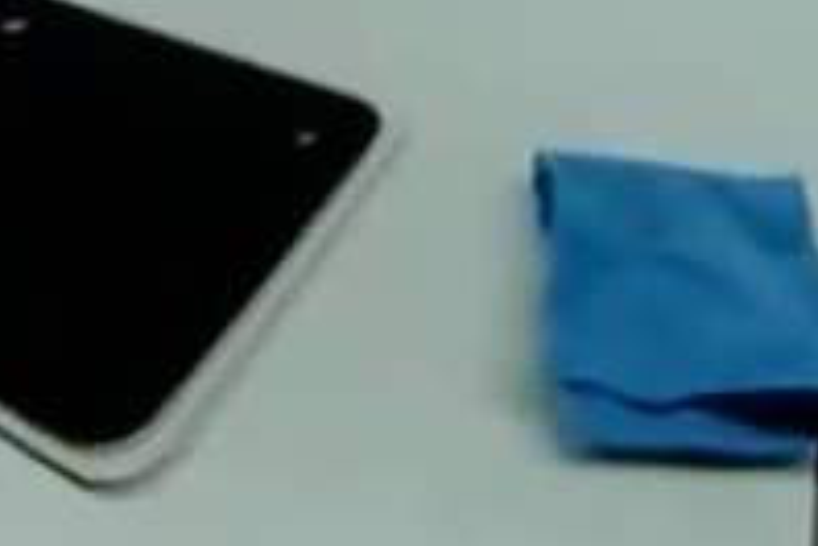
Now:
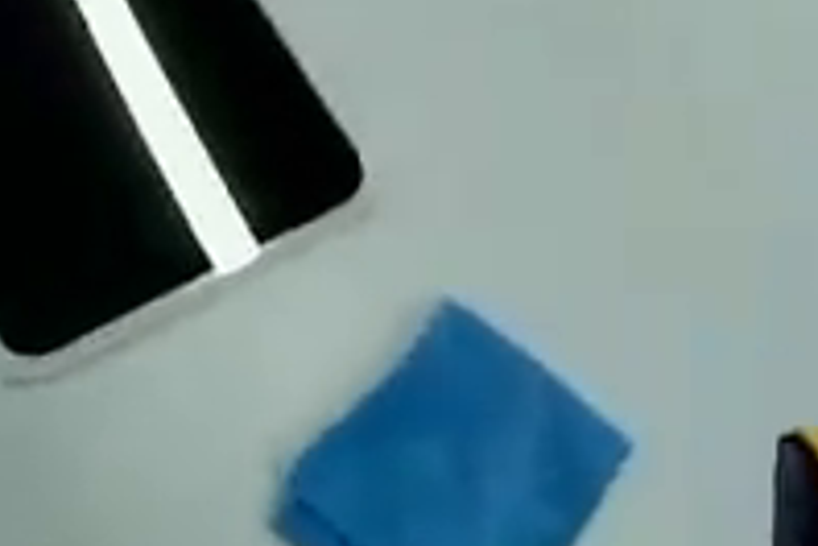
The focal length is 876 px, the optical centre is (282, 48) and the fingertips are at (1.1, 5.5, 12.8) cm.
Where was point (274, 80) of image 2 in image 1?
[239, 85]
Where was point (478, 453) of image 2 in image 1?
[685, 248]
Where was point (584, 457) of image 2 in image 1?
[771, 210]
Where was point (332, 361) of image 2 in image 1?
[482, 266]
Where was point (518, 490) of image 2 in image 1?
[752, 255]
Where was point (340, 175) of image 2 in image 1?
[358, 124]
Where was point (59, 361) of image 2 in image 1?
[164, 432]
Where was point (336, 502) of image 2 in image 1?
[599, 362]
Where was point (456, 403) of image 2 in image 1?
[628, 219]
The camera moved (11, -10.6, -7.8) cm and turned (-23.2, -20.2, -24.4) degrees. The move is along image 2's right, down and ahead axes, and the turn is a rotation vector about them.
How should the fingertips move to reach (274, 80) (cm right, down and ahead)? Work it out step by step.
Same point in image 1: (239, 85)
Lens distortion: small
Corrected for the turn = (239, 85) rotated by (23.2, 20.2, 24.4) degrees = (629, -236)
Shift in x = 629 - 274 = 355 px
Pixels from centre = 629 - 282 = 347 px
Depth = (focal length × move right - pixels from centre × move ahead) / shift = (876 × 11 - 347 × (-7.8)) / 355 = (9636 - (-2706.6)) / 355 = 12342.6 / 355 = 34.8 cm
Right of the camera = (x - centre x) × depth / focal length = (274 - 282) × 34.8 / 876 = -0.3 cm
Down from the camera = (y - centre y) × depth / focal length = (80 - 48) × 34.8 / 876 = 1.3 cm
From the fingertips = (right, down, depth) - fingertips = (-0.3, 1.3, 34.8) - (1.1, 5.5, 12.8) = (-1.4, -4.2, 22.0) cm
Would closing now pinch that exact spot? no
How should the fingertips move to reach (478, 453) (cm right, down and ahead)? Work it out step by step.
Same point in image 1: (685, 248)
Lens distortion: noticeable, but triangulation still works here
Corrected for the turn = (685, 248) rotated by (23.2, 20.2, 24.4) degrees = (1030, 152)
Shift in x = 1030 - 478 = 552 px
Pixels from centre = 1030 - 282 = 748 px
Depth = (focal length × move right - pixels from centre × move ahead) / shift = (876 × 11 - 748 × (-7.8)) / 552 = (9636 - (-5834.4)) / 552 = 15470.4 / 552 = 28.0 cm
Right of the camera ≈ 6.9 cm
Down from the camera ≈ 14.2 cm
From the fingertips = (right, down, depth) - fingertips = (6.9, 14.2, 28.0) - (1.1, 5.5, 12.8) = (5.8, 8.7, 15.2) cm
Would closing now pinch that exact spot? no
